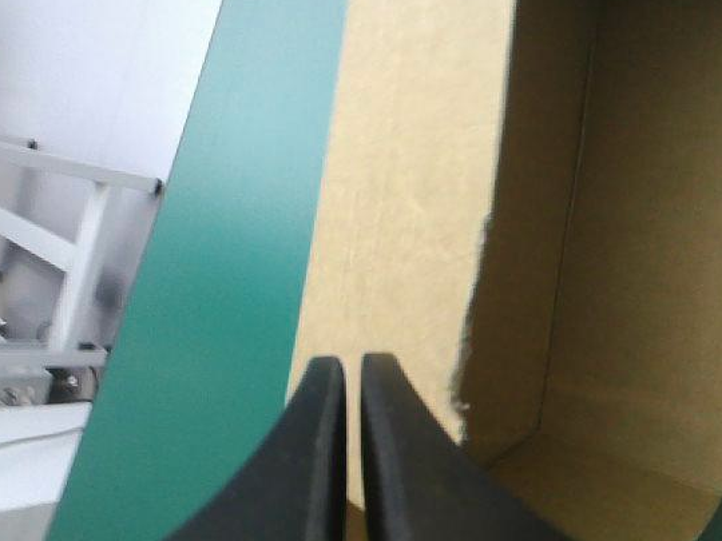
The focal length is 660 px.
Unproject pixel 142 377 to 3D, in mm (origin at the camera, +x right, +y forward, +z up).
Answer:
(-210, 640, -102)

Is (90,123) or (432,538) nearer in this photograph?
(432,538)

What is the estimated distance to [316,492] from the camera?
7.6 cm

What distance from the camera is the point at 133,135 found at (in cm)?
220.6

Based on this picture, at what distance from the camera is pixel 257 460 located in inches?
3.31

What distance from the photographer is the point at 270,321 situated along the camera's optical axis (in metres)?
0.54

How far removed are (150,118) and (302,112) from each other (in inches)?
69.84

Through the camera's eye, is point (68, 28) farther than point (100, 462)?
Yes

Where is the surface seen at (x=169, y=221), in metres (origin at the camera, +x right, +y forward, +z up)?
(-0.189, 0.645, 0.049)

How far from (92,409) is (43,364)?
1425mm

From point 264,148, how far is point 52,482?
1208 millimetres

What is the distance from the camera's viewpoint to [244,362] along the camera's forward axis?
0.55 m

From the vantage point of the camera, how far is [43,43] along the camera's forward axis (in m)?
2.72

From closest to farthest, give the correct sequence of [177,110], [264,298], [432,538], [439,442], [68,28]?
[432,538], [439,442], [264,298], [177,110], [68,28]

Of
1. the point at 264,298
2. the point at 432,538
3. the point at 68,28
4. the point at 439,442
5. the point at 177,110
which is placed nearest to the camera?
the point at 432,538

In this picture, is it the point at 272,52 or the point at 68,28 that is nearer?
the point at 272,52

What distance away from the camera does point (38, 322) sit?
7.954 ft

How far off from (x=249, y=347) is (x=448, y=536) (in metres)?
0.50

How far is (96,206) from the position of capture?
1.97 meters

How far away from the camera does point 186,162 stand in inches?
25.15

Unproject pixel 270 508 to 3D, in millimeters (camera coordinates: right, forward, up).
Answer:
(-10, 73, -25)

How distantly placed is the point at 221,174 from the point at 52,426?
134.4cm

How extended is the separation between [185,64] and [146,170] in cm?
36.3
